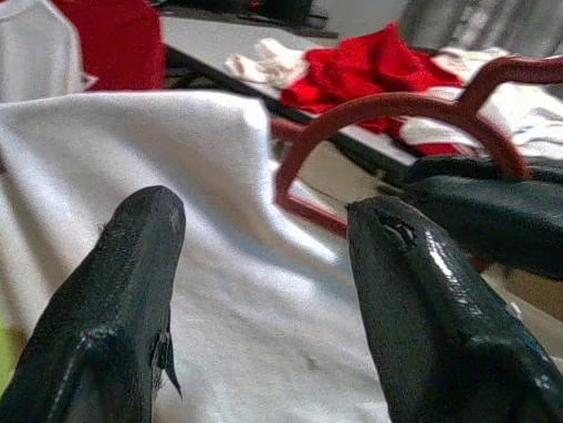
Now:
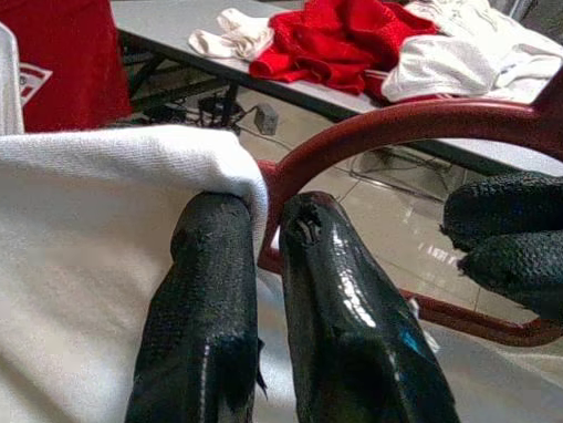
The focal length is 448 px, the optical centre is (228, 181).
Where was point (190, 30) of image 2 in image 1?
[229, 53]
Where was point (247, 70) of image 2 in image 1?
[277, 96]
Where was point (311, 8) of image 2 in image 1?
[345, 47]
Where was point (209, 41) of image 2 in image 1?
[245, 65]
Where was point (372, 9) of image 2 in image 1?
[402, 56]
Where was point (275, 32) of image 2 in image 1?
[309, 65]
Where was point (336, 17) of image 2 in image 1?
[368, 59]
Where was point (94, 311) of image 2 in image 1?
hidden
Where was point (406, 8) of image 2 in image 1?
[434, 60]
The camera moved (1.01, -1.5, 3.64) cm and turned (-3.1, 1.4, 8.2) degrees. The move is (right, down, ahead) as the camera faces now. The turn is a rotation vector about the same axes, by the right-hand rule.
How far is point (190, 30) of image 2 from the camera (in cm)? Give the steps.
Same point in image 1: (229, 53)
Lens distortion: small
With the camera's turn undone = (229, 53) rotated by (3.1, -1.4, -8.2) degrees = (198, 28)
Parallax in x = 198 - 190 = 8 px, too small to triangulate
Estimated depth ≈ 80.7 cm
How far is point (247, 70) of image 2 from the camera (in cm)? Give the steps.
Same point in image 1: (277, 96)
Lens distortion: small
With the camera's turn undone = (277, 96) rotated by (3.1, -1.4, -8.2) degrees = (252, 65)
Parallax in x = 252 - 247 = 5 px, too small to triangulate
Estimated depth ≈ 66.4 cm
